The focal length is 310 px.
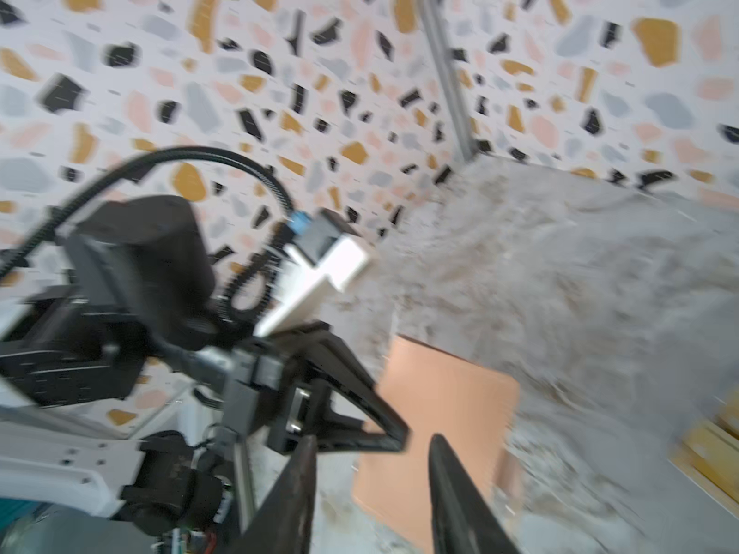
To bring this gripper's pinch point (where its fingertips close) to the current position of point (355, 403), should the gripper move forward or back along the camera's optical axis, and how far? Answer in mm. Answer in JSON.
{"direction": "forward", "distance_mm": 96}

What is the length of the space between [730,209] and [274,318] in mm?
555

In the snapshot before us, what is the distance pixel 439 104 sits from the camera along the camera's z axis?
693 mm

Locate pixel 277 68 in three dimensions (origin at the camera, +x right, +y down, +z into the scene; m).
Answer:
(-0.163, -0.348, 0.551)

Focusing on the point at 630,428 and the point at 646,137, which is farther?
the point at 646,137

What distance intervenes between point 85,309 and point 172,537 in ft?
1.40

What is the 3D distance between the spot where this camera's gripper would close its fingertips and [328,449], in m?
0.12

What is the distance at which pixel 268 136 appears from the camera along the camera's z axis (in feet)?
1.93

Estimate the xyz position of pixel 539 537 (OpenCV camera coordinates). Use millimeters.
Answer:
(156, 223, 283)

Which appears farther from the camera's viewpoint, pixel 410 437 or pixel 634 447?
pixel 634 447

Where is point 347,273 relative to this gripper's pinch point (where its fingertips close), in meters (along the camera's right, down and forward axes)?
(-0.014, -0.052, 0.097)

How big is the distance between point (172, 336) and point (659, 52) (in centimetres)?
57.5

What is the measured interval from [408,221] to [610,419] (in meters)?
0.48

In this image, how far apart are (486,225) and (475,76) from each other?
0.29 meters

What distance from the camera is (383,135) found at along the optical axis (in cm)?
67.4

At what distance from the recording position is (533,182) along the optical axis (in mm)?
574

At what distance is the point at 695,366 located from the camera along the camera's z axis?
303 millimetres

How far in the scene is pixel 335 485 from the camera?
40.4cm

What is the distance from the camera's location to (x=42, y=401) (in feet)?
0.69

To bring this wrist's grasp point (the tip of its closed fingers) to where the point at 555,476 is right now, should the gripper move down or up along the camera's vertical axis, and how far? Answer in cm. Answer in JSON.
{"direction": "down", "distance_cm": 13.4}

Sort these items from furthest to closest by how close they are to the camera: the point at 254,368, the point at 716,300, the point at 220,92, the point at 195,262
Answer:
the point at 220,92 > the point at 716,300 > the point at 195,262 > the point at 254,368

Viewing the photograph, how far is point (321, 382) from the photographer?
0.19 metres

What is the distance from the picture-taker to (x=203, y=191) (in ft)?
1.91

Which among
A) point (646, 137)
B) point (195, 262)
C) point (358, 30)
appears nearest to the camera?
point (195, 262)

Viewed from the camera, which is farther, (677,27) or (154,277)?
(677,27)

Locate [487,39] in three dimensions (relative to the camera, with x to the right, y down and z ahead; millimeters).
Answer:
(207, -394, 541)

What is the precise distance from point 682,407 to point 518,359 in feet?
0.49
